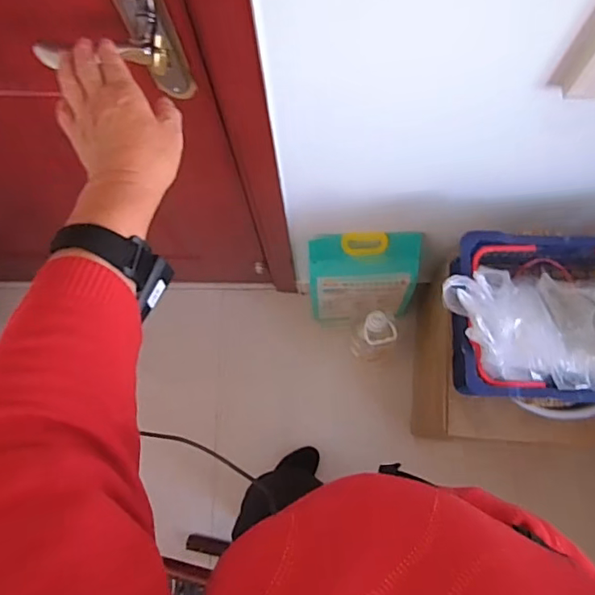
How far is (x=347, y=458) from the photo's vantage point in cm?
138.3

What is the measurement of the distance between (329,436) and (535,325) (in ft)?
2.360

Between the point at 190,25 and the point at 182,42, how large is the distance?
27 millimetres

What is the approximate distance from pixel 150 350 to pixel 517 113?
1.070 meters

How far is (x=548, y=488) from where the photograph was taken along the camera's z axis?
52.84 inches

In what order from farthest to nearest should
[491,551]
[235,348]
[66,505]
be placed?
[235,348]
[491,551]
[66,505]

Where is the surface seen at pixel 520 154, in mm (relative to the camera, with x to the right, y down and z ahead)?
(523, -335, 1230)

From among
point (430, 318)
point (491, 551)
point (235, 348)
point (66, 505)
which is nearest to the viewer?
point (66, 505)

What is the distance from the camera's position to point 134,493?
0.326 m

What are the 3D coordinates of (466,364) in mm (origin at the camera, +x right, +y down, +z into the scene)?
(265, 105, 817)

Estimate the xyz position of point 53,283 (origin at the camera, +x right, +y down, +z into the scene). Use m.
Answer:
(-0.167, -0.009, 0.379)

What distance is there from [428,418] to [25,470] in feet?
3.986

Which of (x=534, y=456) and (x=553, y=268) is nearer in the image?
(x=553, y=268)

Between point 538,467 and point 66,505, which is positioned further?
point 538,467

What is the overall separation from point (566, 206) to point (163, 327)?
1.053 m

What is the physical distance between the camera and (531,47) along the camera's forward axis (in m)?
1.077

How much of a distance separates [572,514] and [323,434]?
0.674 meters

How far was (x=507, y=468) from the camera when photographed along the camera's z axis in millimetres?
1362

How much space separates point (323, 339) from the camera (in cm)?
147.3

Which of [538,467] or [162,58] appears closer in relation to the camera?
[162,58]

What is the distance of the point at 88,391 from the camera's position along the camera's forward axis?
0.357 m

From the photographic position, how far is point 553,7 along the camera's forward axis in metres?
1.007

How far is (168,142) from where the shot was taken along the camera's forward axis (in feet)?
1.545
